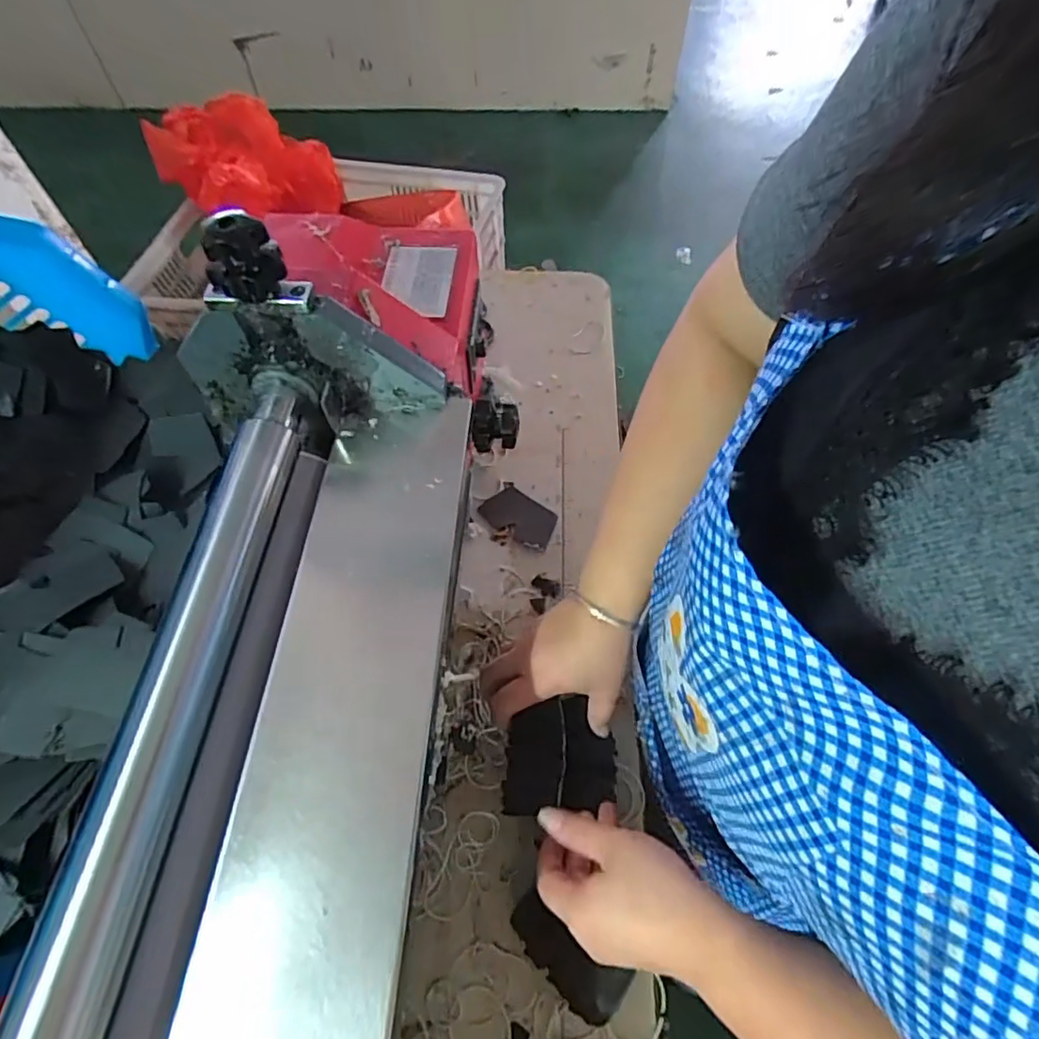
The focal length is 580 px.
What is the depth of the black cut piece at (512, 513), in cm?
62.4
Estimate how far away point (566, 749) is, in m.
0.44
